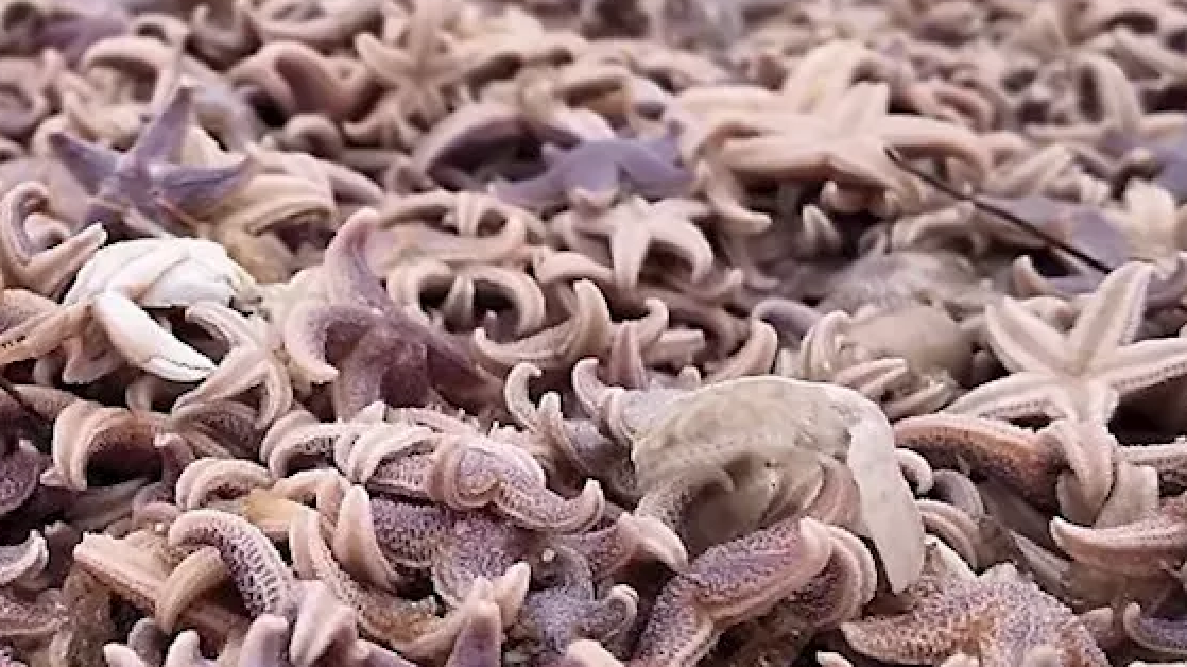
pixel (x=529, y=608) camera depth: 70.4cm
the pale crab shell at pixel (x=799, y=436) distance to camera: 74.0cm
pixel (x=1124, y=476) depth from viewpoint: 74.4cm
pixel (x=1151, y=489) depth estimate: 74.3cm
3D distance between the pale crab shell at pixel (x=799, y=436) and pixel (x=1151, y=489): 9.7cm
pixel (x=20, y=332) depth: 80.5cm
